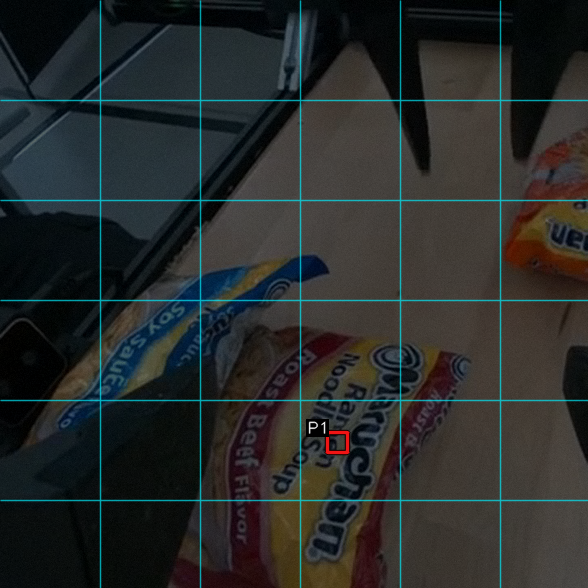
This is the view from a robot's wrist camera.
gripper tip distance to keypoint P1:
102 mm.
